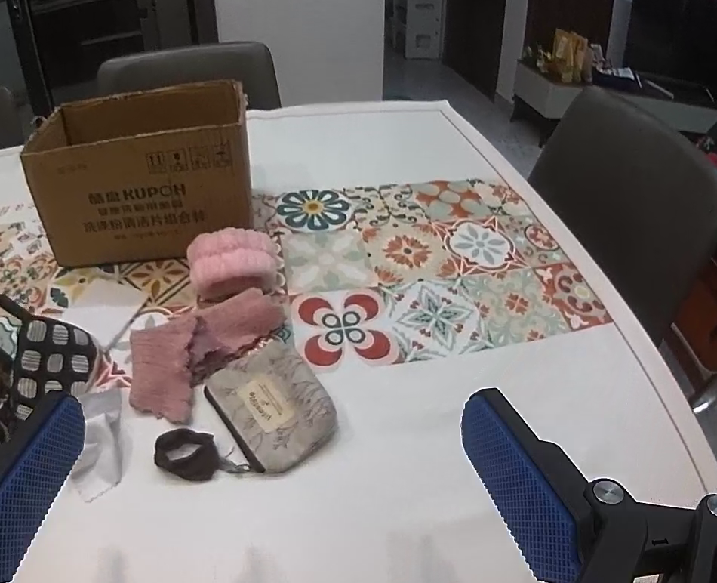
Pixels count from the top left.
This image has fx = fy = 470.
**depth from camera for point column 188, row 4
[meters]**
1.357 m.

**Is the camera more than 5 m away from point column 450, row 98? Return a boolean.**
false

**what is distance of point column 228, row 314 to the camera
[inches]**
Close to 15.8 in.

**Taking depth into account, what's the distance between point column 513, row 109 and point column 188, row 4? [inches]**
About 78.5 in.

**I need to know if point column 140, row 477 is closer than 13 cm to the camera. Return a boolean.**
false

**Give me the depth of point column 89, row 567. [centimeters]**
The depth is 24.3 cm.

